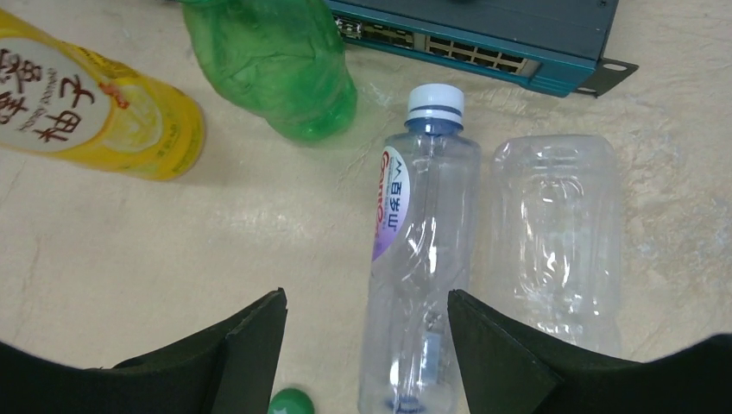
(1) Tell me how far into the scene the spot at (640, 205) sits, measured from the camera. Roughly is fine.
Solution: 22 cm
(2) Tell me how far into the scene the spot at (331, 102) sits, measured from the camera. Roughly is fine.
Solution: 19 cm
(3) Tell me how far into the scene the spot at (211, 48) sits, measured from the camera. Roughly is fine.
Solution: 13 cm
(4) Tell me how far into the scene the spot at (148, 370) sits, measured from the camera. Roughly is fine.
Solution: 6 cm
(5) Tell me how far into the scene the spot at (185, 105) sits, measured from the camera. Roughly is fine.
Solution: 24 cm
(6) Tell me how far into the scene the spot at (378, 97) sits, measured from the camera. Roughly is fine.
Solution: 25 cm
